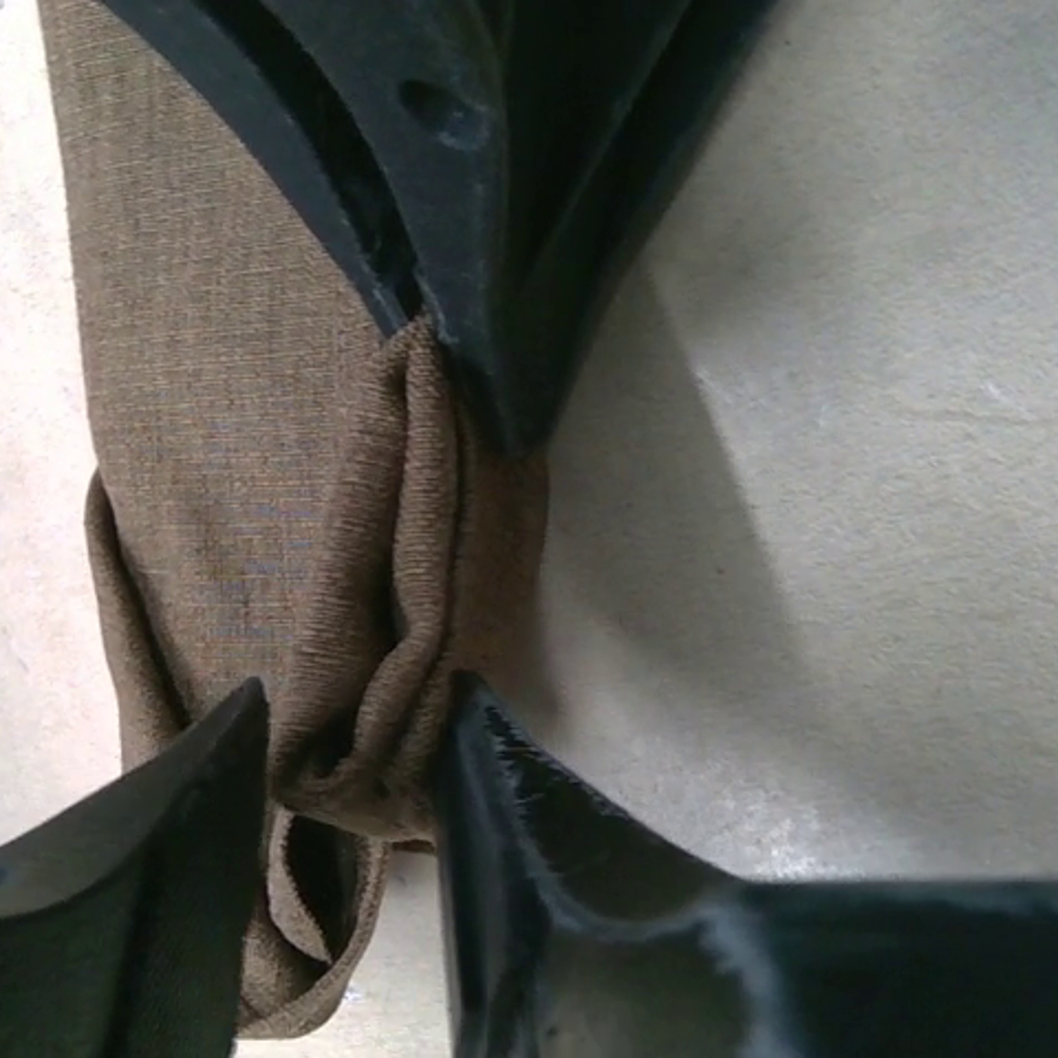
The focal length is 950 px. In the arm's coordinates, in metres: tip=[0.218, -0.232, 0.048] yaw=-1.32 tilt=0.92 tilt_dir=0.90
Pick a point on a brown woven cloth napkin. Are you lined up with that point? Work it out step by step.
Brown woven cloth napkin: pixel (272, 600)
Where the gripper would land, going straight down: (487, 652)
Gap right in the image ≈ -0.043 m
Gap up in the image ≈ 0.006 m
Image right, in the arm's axes = (cos(yaw), sin(yaw)) = (cos(-1.32), sin(-1.32)) = (0.248, -0.969)
Image up, in the arm's axes = (-sin(yaw), cos(yaw)) = (0.969, 0.248)
Move = gap right × image right + gap up × image up = -0.043 × (0.248, -0.969) + 0.006 × (0.969, 0.248) = (-0.005, 0.043) m
New position = tip + move = (0.218, -0.232) + (-0.005, 0.043) = (0.213, -0.189) m
Length of the move = √((-0.005)² + 0.043²) = 0.043 m
Lined up (within 0.02 m)? 0.043 ≥ 0.02, so no
